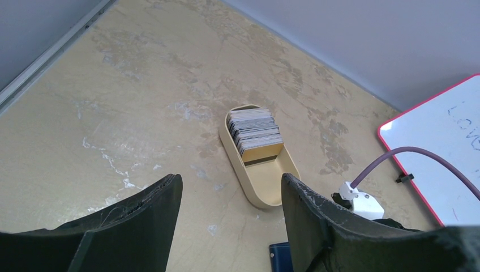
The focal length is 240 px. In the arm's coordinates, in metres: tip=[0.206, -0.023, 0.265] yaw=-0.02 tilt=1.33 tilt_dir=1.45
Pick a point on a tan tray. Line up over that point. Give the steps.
Tan tray: at (258, 175)
Going straight down, the gripper lands at: (169, 228)
Offset right in the image ≈ 0.149 m
Offset up in the image ≈ 0.102 m
Image right, in the arm's axes = (cos(yaw), sin(yaw)) = (cos(-0.02), sin(-0.02)) = (1.000, -0.020)
Image up, in the arm's axes = (-sin(yaw), cos(yaw)) = (0.020, 1.000)
Move = offset right · image right + offset up · image up = 0.149 · (1.000, -0.020) + 0.102 · (0.020, 1.000) = (0.151, 0.099) m
New position = tip + move = (0.206, -0.023) + (0.151, 0.099) = (0.357, 0.076) m
Distance to move = √(0.151² + 0.099²) = 0.181 m
Lined up before moving (within 0.02 m)? 0.181 ≥ 0.02, so no
